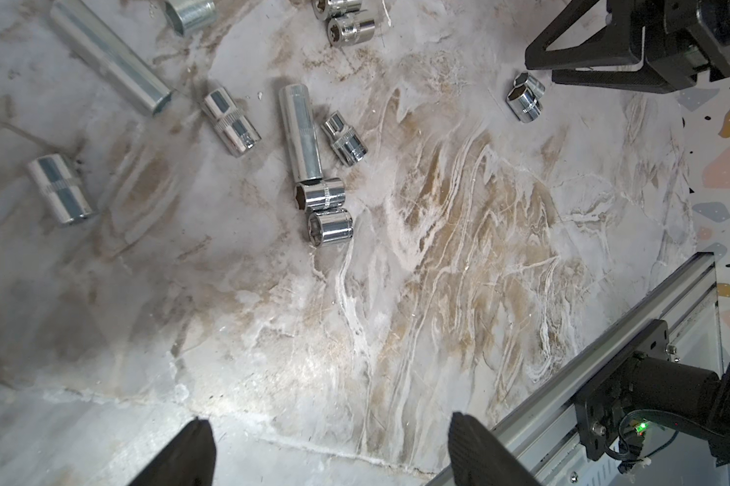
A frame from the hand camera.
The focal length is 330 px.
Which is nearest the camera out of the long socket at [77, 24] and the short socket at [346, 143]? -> long socket
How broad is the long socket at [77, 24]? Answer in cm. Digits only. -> 1.6
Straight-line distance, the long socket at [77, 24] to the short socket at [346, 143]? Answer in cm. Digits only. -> 12.7
